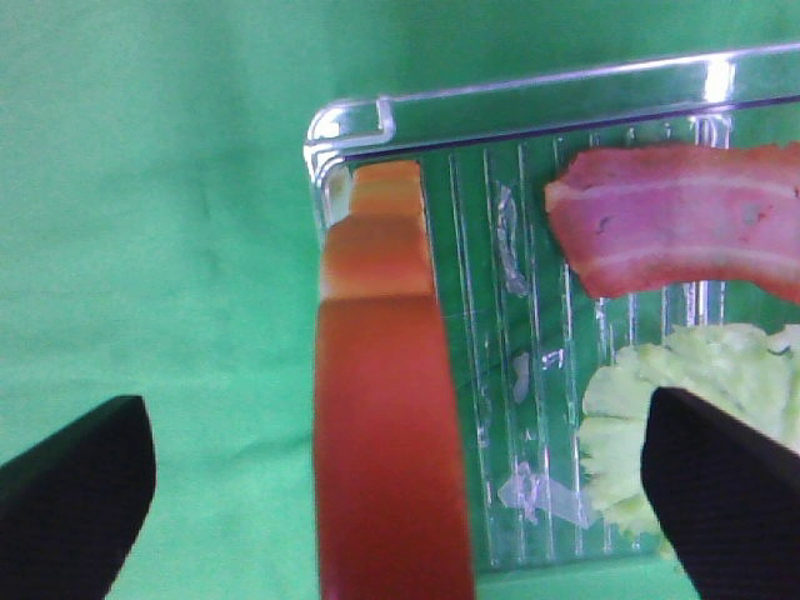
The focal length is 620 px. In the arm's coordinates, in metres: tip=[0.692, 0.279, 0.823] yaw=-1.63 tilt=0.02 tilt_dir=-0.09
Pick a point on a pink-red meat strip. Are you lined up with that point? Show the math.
Pink-red meat strip: pixel (648, 218)
Spot straight below the gripper: (393, 274)
Offset right in the image: about 0.081 m
Offset up in the image: about 0.023 m
Image right, in the arm's axes = (cos(yaw), sin(yaw)) = (cos(-1.63), sin(-1.63)) = (-0.059, -0.998)
Image up, in the arm's axes = (-sin(yaw), cos(yaw)) = (0.998, -0.059)
Move = offset right * image right + offset up * image up = 0.081 * (-0.059, -0.998) + 0.023 * (0.998, -0.059) = (0.018, -0.082) m
Target = tip + move = (0.692, 0.279) + (0.018, -0.082) = (0.710, 0.197) m
Length of the move = sqrt(0.018^2 + (-0.082)^2) = 0.084 m
Lined up (within 0.02 m)? 0.084 >= 0.02, so no
